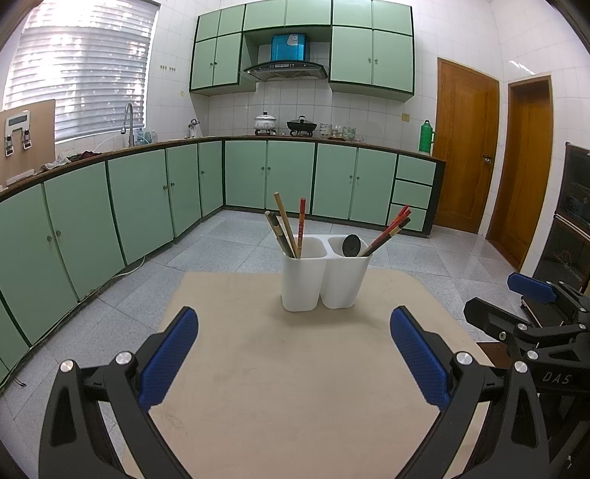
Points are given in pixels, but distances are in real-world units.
Question: I'm wondering how far the point at [446, 177] is from the point at [205, 110]. Answer in a sentence.
Answer: Measured point to point, the point at [205, 110] and the point at [446, 177] are 3.05 m apart.

Question: Ranking the point at [205, 110] and the point at [427, 136] by distance from the camera, which comes out farther? Answer in a sentence.
Answer: Checking the point at [205, 110] against the point at [427, 136], the farther from the camera turns out to be the point at [205, 110].

Question: Is the point at [466, 282] nearer the camera than the point at [446, 177], or is it the reverse? Answer in a sentence.
Answer: Between the point at [446, 177] and the point at [466, 282], the nearer to the camera turns out to be the point at [466, 282].

Question: what depth is the point at [449, 197] at
Answer in a sentence.
Answer: Seen from the camera, the point at [449, 197] lies at a depth of 2.37 m.

Question: Tell me how far into the scene the point at [179, 114] sits, measured from the camera. Answer in a sentence.
Answer: By my estimate, the point at [179, 114] is 2.10 m from the camera.

